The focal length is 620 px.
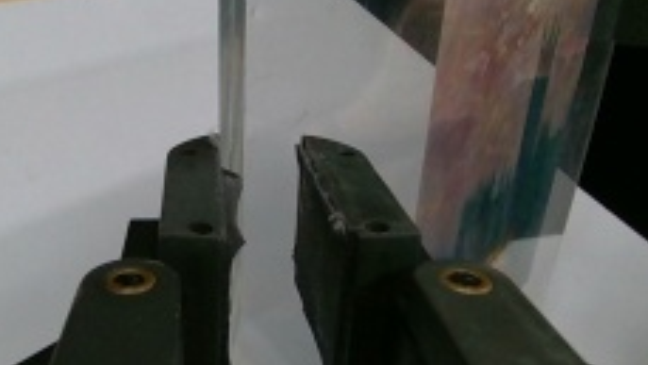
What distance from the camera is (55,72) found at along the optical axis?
0.367 meters

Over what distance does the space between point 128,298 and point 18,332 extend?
0.715 ft

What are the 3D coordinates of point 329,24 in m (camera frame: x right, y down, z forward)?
(0.000, -0.026, 0.104)

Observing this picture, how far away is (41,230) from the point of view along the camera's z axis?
0.289 meters

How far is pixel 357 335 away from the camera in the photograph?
3.36 inches

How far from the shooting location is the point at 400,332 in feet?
0.275

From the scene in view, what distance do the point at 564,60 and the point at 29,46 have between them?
0.306 meters

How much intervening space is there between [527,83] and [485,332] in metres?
0.176

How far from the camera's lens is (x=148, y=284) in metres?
0.071

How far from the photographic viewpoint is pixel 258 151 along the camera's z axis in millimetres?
97

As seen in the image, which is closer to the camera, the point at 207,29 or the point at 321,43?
the point at 321,43

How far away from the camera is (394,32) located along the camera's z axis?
0.132 metres

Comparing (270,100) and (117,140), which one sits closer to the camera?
(270,100)

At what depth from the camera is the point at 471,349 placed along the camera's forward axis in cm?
6.5

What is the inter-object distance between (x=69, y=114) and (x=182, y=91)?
0.088m

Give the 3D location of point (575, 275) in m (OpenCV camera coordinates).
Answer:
(0.183, 0.069, 0.490)

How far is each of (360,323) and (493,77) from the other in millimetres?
137

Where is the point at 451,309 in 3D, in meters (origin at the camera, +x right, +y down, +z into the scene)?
(0.014, 0.014, 0.072)

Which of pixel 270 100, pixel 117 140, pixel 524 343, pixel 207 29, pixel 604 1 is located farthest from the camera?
pixel 207 29

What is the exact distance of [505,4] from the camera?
0.631 feet

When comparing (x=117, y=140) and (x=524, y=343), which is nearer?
(x=524, y=343)

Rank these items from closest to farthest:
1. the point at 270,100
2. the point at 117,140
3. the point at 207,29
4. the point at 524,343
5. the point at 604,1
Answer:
1. the point at 524,343
2. the point at 270,100
3. the point at 604,1
4. the point at 117,140
5. the point at 207,29

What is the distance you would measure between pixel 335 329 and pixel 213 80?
376 mm
